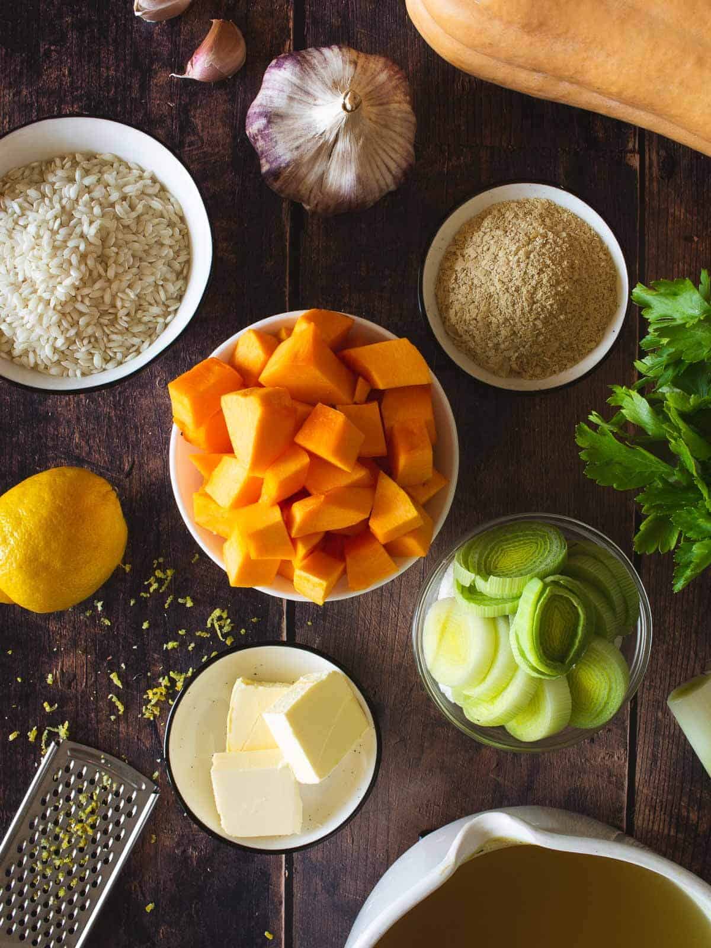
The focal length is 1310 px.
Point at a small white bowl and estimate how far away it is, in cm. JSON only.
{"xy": [194, 480], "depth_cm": 52.6}
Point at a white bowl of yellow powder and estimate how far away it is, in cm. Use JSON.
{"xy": [524, 287], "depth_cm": 52.6}
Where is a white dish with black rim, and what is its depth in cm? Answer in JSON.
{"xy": [210, 739], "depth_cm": 56.5}
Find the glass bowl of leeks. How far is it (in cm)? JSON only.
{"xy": [532, 633], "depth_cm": 47.5}
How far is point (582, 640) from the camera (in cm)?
48.0
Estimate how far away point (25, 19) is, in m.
0.558
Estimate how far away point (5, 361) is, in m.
0.535
